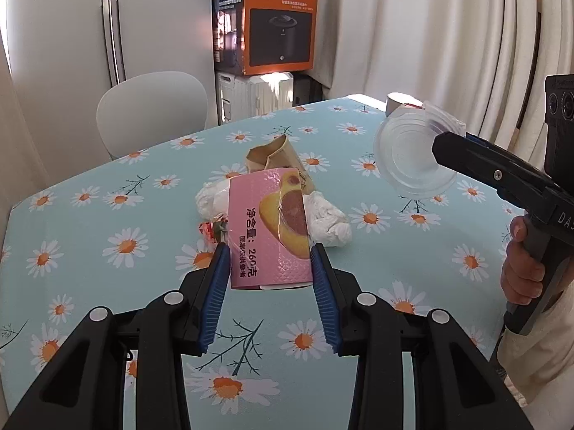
the depth move for the pink snack box at pixel (268, 234) to reach the orange box at pixel (265, 6), relative to the camera, is farther
For the pink snack box at pixel (268, 234) versus the orange box at pixel (265, 6) in the camera frame, the vertical direction is down.
